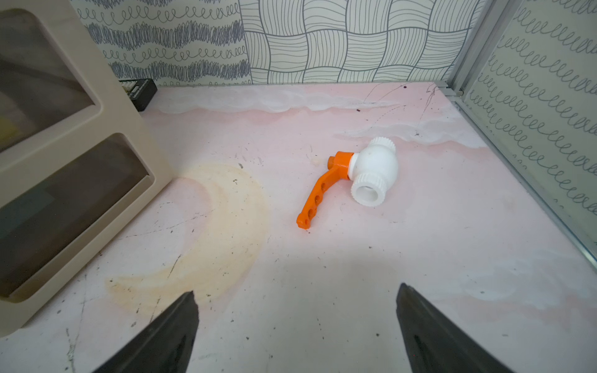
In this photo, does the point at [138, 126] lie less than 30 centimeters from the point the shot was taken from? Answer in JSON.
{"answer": true}
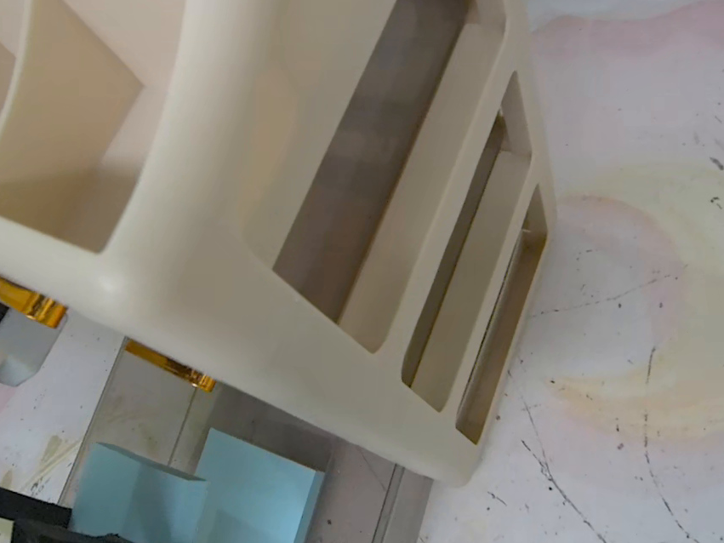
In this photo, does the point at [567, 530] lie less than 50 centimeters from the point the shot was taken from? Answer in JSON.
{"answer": true}
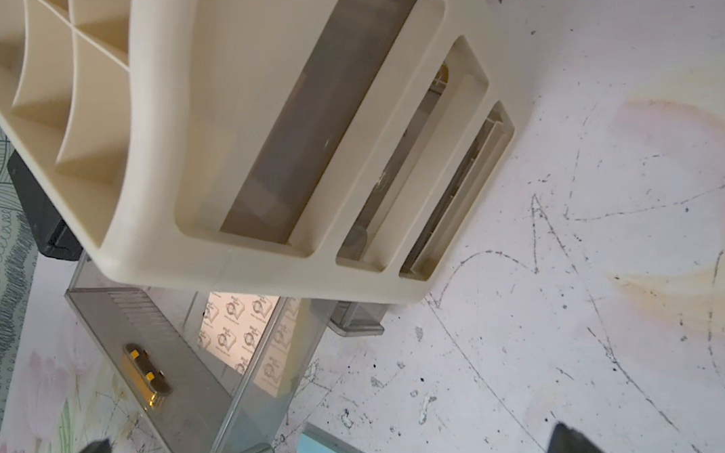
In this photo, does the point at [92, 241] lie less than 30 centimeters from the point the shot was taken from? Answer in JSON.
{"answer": true}
